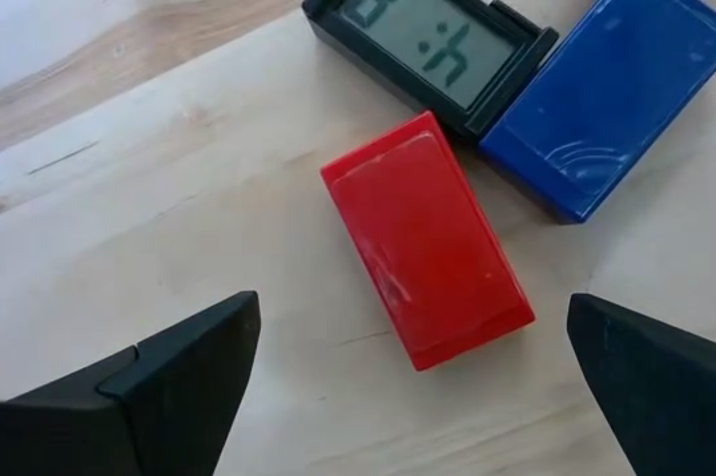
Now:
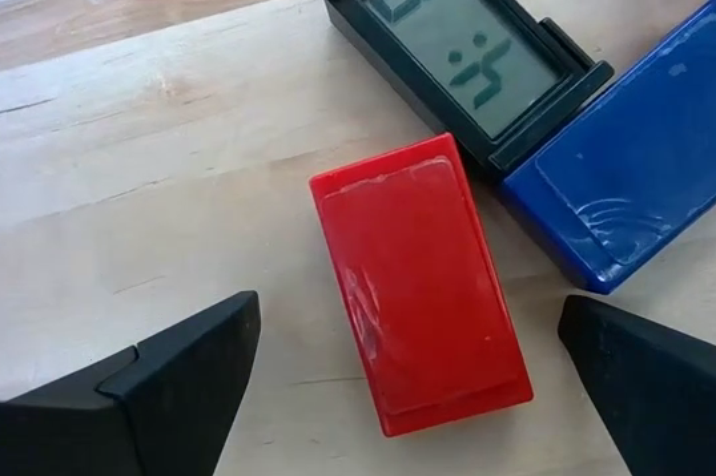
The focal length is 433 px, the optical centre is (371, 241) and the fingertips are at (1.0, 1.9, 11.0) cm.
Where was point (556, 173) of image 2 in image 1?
[523, 128]
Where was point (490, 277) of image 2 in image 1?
[482, 224]
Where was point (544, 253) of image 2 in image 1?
[526, 197]
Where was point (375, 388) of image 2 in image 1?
[402, 333]
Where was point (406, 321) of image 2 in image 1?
[418, 272]
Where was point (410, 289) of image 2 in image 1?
[417, 245]
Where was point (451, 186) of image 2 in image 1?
[438, 155]
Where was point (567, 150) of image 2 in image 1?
[530, 108]
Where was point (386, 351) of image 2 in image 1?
[406, 300]
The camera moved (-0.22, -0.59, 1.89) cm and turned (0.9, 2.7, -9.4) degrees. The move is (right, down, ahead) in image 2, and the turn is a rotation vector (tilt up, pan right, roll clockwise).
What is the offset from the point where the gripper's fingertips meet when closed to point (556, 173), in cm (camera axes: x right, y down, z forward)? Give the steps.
In image 1: (523, 128)
Lens distortion: small
With the camera's turn undone = (523, 128) rotated by (-0.9, -2.7, 9.4) degrees = (515, 161)
Disparity in x = 515 - 556 = -41 px
Pixels from centre = 515 - 371 = 144 px
Depth = (focal length · move right - pixels from centre · move ahead) / disparity = (433 · (-0.22) - 144 · 1.89) / (-41) = (-95.26 - 272.16) / (-41) = -367.42 / (-41) = 9.0 cm
Right of the camera = (x - centre x) · depth / focal length = (556 - 371) · 9.0 / 433 = 3.8 cm
Down from the camera = (y - centre y) · depth / focal length = (173 - 241) · 9.0 / 433 = -1.4 cm
From the fingertips = (right, down, depth) - fingertips = (3.8, -1.4, 9.0) - (1.0, 1.9, 11.0) = (2.8, -3.3, -2.0) cm
Between the fingers? no
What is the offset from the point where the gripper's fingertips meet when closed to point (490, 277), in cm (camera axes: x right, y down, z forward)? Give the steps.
In image 1: (482, 224)
Lens distortion: small
With the camera's turn undone = (482, 224) rotated by (-0.9, -2.7, 9.4) degrees = (461, 247)
Disparity in y = 247 - 277 = -30 px
Pixels from centre = 247 - 241 = 6 px
Depth = (focal length · move down - pixels from centre · move ahead) / disparity = (433 · (-0.59) - 6 · 1.89) / (-30) = (-255.47 - 11.34) / (-30) = -266.81 / (-30) = 8.9 cm
Right of the camera = (x - centre x) · depth / focal length = (490 - 371) · 8.9 / 433 = 2.4 cm
Down from the camera = (y - centre y) · depth / focal length = (277 - 241) · 8.9 / 433 = 0.7 cm
From the fingertips = (right, down, depth) - fingertips = (2.4, 0.7, 8.9) - (1.0, 1.9, 11.0) = (1.4, -1.2, -2.1) cm
Between the fingers? maybe
